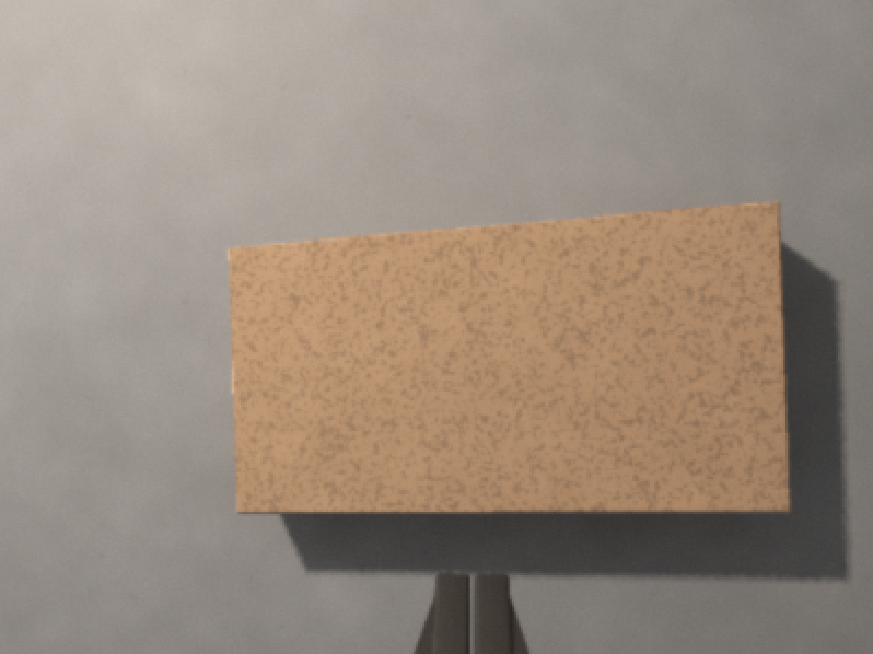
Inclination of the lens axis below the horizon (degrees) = 77
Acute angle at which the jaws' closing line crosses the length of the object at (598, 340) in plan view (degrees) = 2
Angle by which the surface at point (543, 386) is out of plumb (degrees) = 90
